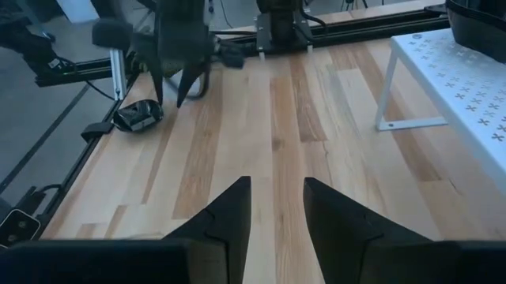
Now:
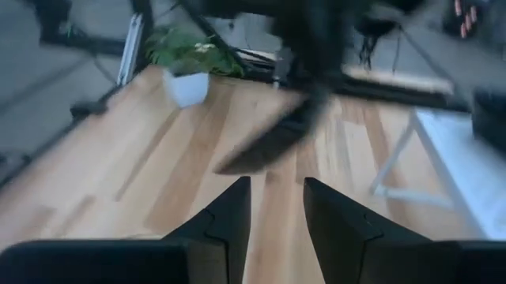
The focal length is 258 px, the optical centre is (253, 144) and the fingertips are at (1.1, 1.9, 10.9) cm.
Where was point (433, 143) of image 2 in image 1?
[417, 67]
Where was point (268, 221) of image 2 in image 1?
[282, 184]
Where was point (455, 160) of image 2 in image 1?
[442, 79]
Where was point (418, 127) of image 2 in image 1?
[399, 53]
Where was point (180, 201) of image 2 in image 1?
[199, 189]
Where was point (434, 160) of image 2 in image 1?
[423, 84]
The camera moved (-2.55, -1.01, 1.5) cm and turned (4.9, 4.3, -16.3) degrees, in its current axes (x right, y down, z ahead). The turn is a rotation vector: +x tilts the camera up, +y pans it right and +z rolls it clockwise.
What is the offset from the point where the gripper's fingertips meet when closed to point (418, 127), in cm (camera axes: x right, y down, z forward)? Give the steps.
Same point in image 1: (399, 53)
Lens distortion: small
With the camera's turn undone = (399, 53) rotated by (-4.9, -4.3, 16.3) degrees = (387, 119)
Parallax in x = 387 - 418 = -31 px
Pixels from centre = 387 - 253 = 134 px
Depth = (focal length * move right - pixels from centre * move ahead) / parallax = (258 * (-2.55) - 134 * 1.5) / (-31) = (-657.9 - 201) / (-31) = -858.9 / (-31) = 27.7 cm
Right of the camera: about 18.0 cm
Down from the camera: about -1.9 cm
From the fingertips = (right, down, depth) - fingertips = (18.0, -1.9, 27.7) - (1.1, 1.9, 10.9) = (16.9, -3.8, 16.8) cm
Would the fingertips close on that exact spot? no
